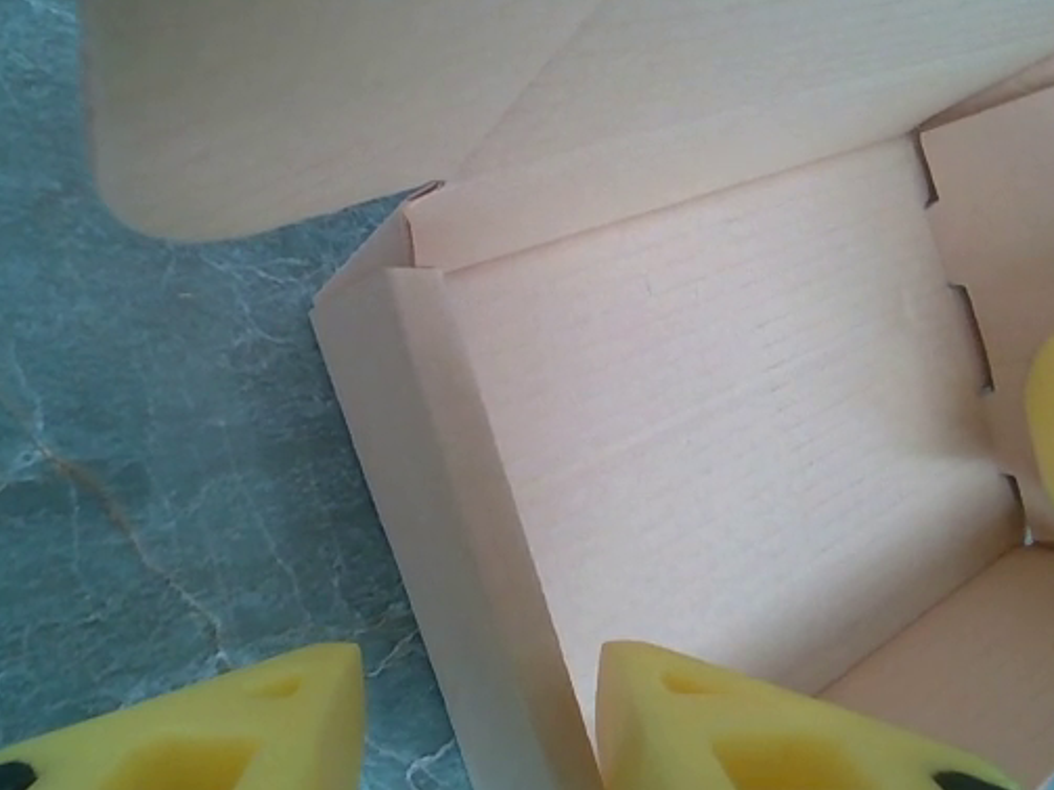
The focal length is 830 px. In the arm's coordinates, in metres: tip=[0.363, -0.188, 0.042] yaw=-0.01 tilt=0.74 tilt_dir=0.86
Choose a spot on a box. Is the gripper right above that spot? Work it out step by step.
Box: at (679, 369)
Going straight down, the gripper lands at: (478, 682)
Gap right in the image ≈ 0.056 m
Gap up in the image ≈ 0.041 m
Image right, in the arm's axes = (cos(yaw), sin(yaw)) = (cos(-0.01), sin(-0.01)) = (1.000, -0.010)
Image up, in the arm's axes = (-sin(yaw), cos(yaw)) = (0.010, 1.000)
Move = gap right · image right + gap up · image up = 0.056 · (1.000, -0.010) + 0.041 · (0.010, 1.000) = (0.056, 0.040) m
Goal = tip + move = (0.363, -0.188) + (0.056, 0.040) = (0.419, -0.148) m
Distance to move = √(0.056² + 0.040²) = 0.069 m
Lined up (within 0.02 m)? 0.069 ≥ 0.02, so no
